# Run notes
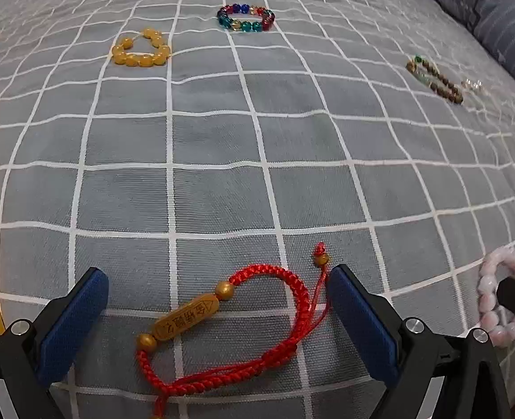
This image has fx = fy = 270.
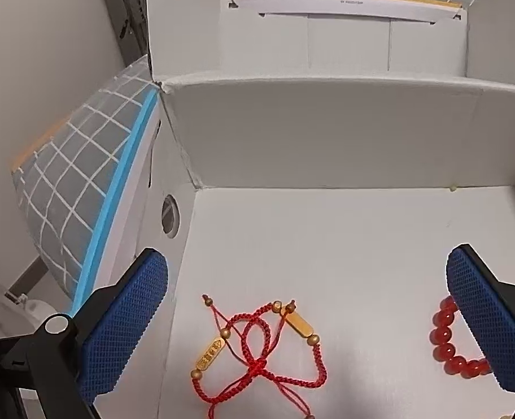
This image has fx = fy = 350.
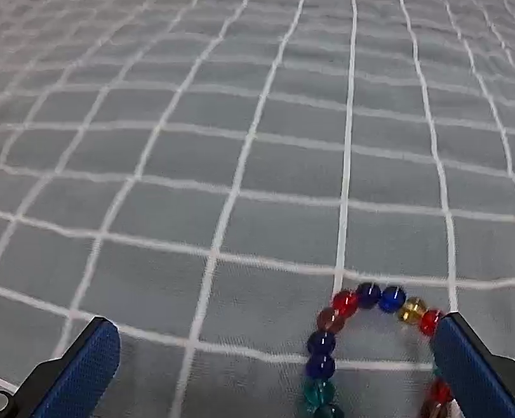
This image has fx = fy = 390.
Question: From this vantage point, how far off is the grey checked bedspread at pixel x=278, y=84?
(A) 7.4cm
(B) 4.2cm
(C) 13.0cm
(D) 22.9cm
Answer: (D)

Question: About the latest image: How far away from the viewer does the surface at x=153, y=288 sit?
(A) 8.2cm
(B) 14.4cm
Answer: (B)

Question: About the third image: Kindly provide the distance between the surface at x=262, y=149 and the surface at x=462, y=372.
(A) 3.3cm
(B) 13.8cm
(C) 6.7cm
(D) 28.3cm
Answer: (B)

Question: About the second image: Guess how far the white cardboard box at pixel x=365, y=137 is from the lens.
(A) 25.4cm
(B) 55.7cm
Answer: (A)

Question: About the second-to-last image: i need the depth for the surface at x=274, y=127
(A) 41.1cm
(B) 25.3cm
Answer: (B)

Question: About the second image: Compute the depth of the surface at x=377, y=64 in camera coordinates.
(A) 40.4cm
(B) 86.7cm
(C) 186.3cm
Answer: (A)

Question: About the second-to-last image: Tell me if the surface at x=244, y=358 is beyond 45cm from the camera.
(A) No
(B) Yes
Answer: (A)

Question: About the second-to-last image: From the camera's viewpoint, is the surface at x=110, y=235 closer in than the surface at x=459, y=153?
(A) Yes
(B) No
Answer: (A)

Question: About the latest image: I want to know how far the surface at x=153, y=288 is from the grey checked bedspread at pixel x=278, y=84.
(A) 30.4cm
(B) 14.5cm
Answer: (B)

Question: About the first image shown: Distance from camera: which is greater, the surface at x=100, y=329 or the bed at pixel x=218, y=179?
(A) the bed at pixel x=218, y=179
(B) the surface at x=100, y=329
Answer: (A)

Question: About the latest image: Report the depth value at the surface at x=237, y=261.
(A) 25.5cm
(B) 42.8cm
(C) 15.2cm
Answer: (C)

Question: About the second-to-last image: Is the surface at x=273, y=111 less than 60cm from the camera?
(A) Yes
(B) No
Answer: (A)

